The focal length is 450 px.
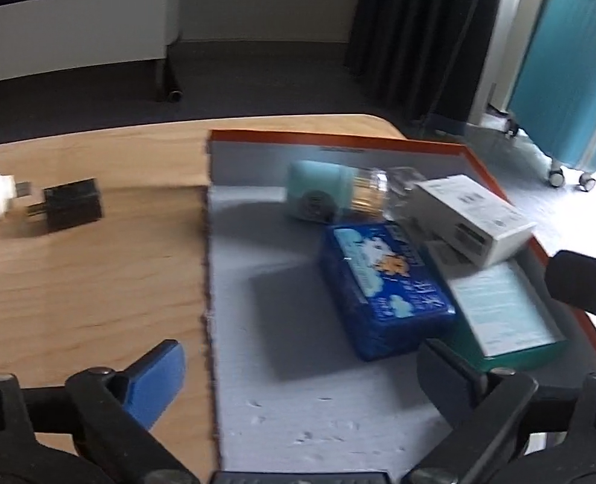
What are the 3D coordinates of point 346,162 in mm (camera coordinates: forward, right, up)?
(347, 37, 62)

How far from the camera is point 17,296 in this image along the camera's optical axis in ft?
0.759

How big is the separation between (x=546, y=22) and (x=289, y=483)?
146.7cm

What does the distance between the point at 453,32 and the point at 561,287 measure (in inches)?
42.98

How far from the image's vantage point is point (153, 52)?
100.5 cm

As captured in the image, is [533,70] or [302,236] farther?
[533,70]

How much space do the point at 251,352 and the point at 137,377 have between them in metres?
0.125

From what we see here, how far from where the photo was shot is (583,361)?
22.9 centimetres

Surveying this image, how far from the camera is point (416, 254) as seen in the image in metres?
0.263

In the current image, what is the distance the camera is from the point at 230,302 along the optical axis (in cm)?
25.1

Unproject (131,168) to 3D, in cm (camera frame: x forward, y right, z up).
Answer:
(33.8, -13.1, 5.8)

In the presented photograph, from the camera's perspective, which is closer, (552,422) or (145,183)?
(552,422)

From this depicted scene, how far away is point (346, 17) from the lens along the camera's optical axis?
148.5 centimetres

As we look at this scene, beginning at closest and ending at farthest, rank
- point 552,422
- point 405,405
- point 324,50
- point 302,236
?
point 552,422 < point 405,405 < point 302,236 < point 324,50

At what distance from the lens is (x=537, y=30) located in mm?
1158

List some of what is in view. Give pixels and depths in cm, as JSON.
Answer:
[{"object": "orange-rimmed tray", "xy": [341, 138], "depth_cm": 33.5}, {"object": "wooden counter", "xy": [3, 291], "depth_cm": 23.2}]

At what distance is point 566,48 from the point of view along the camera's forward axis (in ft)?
3.404

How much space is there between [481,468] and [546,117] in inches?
53.19
